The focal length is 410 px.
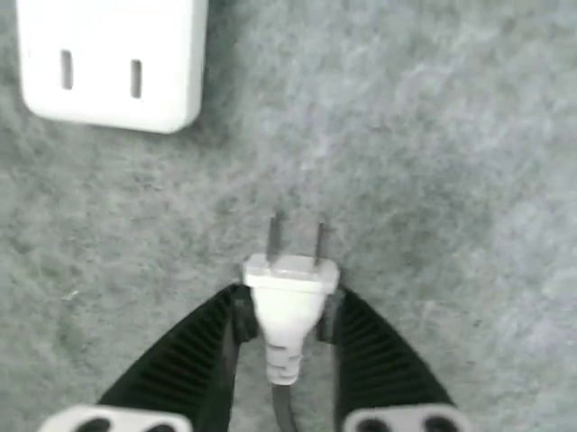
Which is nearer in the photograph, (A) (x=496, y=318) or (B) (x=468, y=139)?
(B) (x=468, y=139)

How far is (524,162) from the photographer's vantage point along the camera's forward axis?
10.6 centimetres

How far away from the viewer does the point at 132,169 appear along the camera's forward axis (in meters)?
0.102

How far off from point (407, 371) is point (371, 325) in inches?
0.67

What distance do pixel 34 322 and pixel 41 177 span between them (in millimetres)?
49

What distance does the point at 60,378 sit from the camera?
13.4 centimetres

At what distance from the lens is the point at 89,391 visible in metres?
0.137

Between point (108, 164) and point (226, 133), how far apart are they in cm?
3.1

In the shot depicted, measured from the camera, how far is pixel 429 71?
0.094 m

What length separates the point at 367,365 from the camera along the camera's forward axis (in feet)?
0.287

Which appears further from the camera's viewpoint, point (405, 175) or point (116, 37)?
point (405, 175)

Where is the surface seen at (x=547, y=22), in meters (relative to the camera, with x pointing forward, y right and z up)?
(0.091, 0.056, 0.043)

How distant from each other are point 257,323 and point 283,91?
2.48 inches

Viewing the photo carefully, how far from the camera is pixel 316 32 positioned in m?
0.090

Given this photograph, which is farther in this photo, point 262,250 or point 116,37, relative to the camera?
point 262,250

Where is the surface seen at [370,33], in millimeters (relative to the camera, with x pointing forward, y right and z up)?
(90, 16, 40)

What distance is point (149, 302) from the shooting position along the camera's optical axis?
12.1 cm

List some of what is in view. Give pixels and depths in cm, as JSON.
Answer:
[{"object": "white two-prong plug", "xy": [289, 292], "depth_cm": 10.9}, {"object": "white outlet socket", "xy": [113, 62], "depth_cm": 7.1}]
